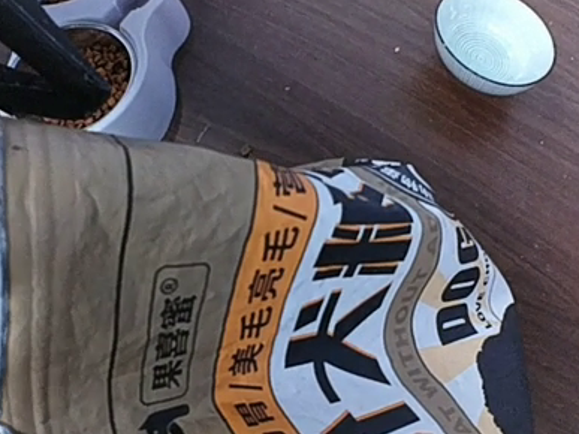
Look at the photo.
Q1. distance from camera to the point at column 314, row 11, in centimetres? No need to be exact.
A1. Approx. 47 cm

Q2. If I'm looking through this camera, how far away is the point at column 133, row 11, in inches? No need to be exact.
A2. Approx. 16 in

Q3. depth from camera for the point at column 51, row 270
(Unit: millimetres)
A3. Approx. 90 mm

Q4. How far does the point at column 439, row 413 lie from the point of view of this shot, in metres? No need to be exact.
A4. Approx. 0.16 m

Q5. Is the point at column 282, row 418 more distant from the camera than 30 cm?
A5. No

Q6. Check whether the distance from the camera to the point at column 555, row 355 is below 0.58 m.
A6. Yes

